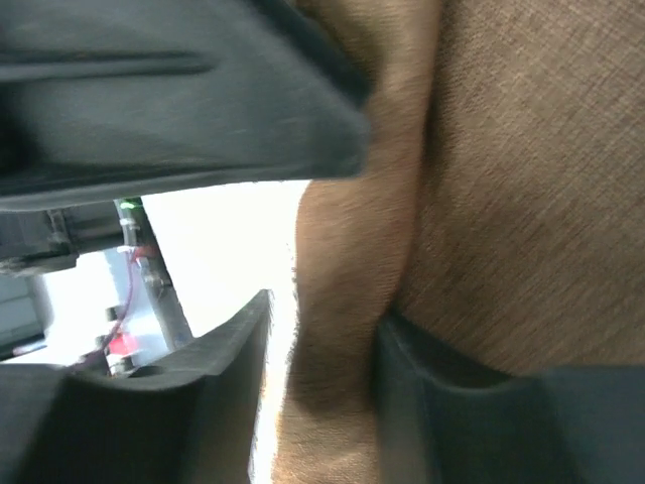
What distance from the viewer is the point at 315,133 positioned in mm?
81

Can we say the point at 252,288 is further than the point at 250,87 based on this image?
Yes

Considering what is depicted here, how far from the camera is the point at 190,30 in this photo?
0.230 feet

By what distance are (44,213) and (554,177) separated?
43.1 cm

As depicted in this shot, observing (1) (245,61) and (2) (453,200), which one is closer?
(1) (245,61)

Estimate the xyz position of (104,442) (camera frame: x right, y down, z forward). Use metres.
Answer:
(-0.022, 0.020, 0.040)

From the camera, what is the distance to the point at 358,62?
98mm

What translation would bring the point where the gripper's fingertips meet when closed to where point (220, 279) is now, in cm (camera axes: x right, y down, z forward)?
(-7.2, 0.4, 13.2)

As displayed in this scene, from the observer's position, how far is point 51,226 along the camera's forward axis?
1.248ft

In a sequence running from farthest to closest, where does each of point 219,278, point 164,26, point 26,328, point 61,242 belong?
point 26,328, point 61,242, point 219,278, point 164,26

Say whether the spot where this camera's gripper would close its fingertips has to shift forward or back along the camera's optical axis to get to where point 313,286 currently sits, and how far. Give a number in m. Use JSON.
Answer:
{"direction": "back", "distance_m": 0.039}

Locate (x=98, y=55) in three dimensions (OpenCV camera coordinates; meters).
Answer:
(-0.041, -0.035, 0.071)

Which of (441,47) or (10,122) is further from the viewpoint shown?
(441,47)

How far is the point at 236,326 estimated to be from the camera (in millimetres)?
103

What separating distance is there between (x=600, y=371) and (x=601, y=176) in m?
0.07

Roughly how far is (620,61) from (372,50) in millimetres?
51

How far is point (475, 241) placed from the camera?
11.0cm

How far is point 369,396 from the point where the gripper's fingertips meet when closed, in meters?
0.04

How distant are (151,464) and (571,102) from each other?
0.10 meters

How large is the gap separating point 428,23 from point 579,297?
0.07m

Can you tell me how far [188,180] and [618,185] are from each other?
0.293ft

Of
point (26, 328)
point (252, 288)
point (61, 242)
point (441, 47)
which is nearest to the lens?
point (441, 47)

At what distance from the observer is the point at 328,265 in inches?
4.27

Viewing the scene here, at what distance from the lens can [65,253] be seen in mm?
388

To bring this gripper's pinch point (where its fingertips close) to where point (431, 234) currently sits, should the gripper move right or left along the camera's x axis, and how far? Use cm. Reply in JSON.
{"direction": "right", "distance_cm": 3.4}

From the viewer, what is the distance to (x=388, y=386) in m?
0.09

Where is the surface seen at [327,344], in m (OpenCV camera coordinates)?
(0.001, 0.028, 0.115)
